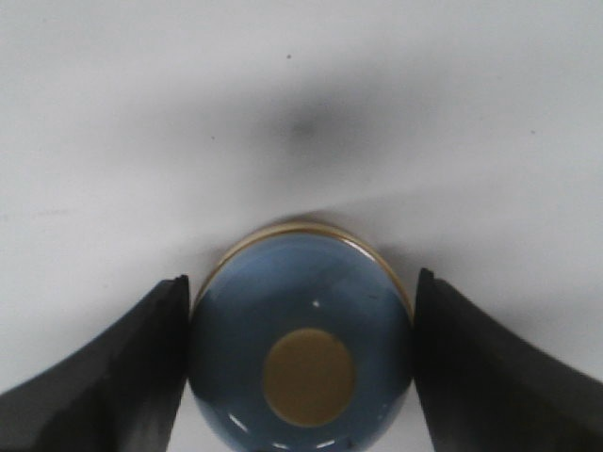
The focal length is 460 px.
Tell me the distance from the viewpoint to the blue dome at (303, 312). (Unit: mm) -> 102 millimetres
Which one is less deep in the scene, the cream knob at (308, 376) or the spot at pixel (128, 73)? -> The cream knob at (308, 376)
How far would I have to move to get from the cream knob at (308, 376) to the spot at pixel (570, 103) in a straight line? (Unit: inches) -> 5.0 inches
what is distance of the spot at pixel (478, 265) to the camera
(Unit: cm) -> 15.8 centimetres
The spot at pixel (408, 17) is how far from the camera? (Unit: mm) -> 153 millimetres
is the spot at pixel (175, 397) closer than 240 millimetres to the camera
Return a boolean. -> True
